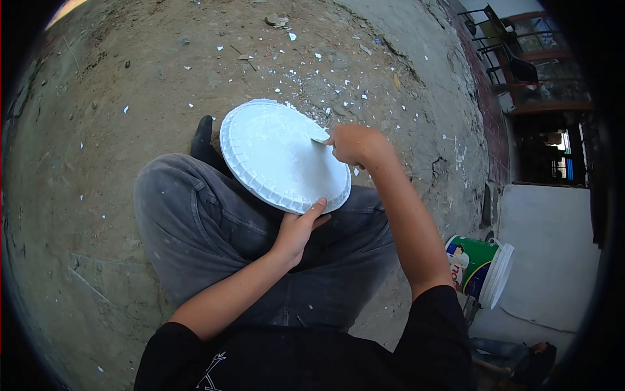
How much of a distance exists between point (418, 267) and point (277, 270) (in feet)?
0.72

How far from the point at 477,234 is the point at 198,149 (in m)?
1.61

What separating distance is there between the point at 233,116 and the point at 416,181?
2.150ft

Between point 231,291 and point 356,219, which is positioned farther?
point 356,219

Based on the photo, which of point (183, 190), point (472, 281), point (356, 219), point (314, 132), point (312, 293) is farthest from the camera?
point (472, 281)

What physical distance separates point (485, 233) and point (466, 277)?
87.0cm

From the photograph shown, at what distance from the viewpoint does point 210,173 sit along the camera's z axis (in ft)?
1.00

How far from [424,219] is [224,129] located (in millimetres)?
372

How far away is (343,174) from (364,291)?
271 mm

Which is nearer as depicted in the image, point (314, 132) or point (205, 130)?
point (205, 130)

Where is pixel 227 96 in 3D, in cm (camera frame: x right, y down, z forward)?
(-19.3, -26.3, 44.8)

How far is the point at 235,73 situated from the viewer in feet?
1.47

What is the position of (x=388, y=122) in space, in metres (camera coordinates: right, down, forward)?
(0.318, -0.273, 0.641)

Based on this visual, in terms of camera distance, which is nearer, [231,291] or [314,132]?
[231,291]

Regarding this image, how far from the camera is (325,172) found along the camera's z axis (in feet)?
1.38

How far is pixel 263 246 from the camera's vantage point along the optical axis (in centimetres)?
37.2

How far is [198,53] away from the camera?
1.317 ft

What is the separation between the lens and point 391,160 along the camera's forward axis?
0.25 metres

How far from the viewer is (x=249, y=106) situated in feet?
1.34

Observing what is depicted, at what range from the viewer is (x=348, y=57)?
56.6 centimetres

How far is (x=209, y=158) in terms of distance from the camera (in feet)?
1.21

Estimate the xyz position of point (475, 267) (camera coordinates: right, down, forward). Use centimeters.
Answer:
(76.8, 30.6, 58.8)

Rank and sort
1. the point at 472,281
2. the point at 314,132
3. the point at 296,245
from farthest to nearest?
the point at 472,281
the point at 314,132
the point at 296,245
